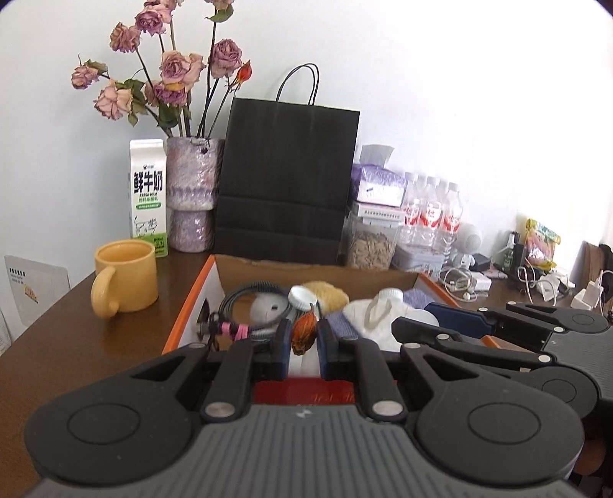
Operator: So how far away from us is the table at x=77, y=345 in this picture, in cm? Format: JSON
Robot: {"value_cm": 25.6}
Operator: How far does point x=173, y=126 lie from the point of view of this shot, in cm? Format: JSON
Robot: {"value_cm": 47.8}
Operator: Less than 20 cm between the lens and the dried orange bud at x=305, y=331? Format: JSON
Robot: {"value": true}
Operator: Point x=278, y=151 is how far from the camera, in cm? Format: JSON
Robot: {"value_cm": 52.5}
